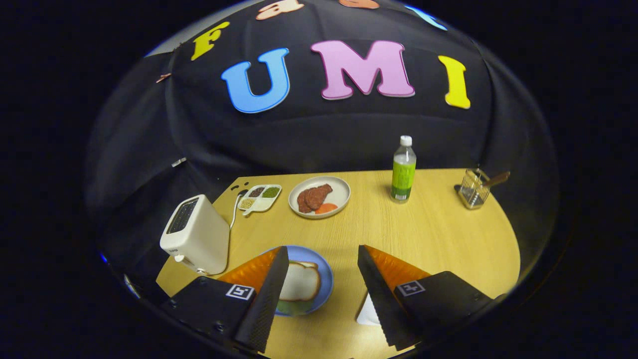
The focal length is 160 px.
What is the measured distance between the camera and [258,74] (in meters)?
0.479

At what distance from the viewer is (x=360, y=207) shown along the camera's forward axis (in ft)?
1.572

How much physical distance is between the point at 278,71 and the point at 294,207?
23.71 inches

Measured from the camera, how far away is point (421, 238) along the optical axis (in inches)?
12.97

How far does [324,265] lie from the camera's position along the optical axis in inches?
12.14

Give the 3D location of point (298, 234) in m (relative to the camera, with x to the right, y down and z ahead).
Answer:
(-0.068, 0.151, 0.424)

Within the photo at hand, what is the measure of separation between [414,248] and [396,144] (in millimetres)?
464

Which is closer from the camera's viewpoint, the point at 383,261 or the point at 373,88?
the point at 383,261

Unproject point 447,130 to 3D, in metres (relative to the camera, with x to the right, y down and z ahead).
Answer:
(0.525, -0.271, 0.505)

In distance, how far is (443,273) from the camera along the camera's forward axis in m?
0.066

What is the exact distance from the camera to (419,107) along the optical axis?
0.480 m

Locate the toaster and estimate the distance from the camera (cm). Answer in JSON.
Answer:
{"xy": [195, 234], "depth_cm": 26.9}

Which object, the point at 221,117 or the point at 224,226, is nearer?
the point at 224,226

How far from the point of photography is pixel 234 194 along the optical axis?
689 millimetres

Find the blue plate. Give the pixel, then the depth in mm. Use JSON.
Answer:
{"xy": [325, 278], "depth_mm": 281}

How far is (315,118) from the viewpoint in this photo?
0.590 metres

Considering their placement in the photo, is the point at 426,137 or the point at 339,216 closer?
the point at 339,216

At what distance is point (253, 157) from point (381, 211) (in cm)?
66.5

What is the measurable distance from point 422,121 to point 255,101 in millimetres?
693
